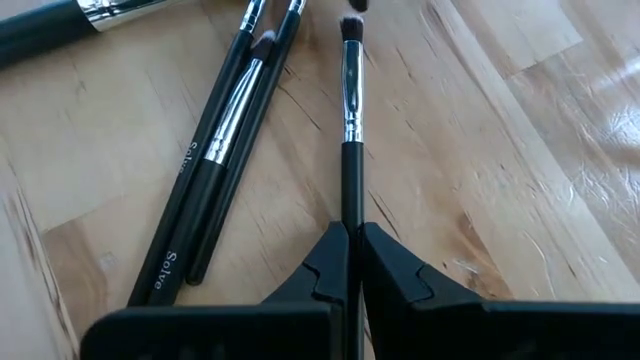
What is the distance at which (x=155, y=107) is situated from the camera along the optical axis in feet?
0.303

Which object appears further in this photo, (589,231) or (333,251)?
(589,231)

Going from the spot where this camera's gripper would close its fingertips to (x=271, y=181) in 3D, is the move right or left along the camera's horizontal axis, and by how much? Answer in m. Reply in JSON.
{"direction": "left", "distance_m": 0.026}

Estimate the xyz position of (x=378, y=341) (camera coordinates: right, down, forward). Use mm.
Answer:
(13, 39, 79)

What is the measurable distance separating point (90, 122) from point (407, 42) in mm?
99

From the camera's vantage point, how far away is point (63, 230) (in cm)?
8.9

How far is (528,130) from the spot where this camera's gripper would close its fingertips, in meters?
0.068

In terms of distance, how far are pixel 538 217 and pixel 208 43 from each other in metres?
0.117

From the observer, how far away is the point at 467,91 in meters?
0.109

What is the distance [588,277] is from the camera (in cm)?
10.2

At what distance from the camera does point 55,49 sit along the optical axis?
3.87 inches

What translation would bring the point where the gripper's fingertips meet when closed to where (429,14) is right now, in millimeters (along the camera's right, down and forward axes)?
(25, -76, 3)

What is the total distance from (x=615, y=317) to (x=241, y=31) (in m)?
0.102

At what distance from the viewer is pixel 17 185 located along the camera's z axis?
0.090 metres

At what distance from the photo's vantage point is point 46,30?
3.71 inches

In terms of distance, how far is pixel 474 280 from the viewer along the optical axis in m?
0.099

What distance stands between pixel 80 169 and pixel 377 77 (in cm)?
9.2

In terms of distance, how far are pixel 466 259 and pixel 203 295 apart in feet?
0.253

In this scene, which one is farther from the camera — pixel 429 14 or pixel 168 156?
pixel 429 14

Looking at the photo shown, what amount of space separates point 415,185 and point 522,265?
0.043 meters

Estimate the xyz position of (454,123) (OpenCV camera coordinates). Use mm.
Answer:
(42, -19, 106)

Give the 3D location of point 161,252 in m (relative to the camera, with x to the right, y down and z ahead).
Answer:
(-0.043, 0.019, 0.084)

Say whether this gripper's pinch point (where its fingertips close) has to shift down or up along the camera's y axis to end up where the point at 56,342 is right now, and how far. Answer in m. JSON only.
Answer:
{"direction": "down", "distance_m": 0.024}

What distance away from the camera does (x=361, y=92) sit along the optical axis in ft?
0.318
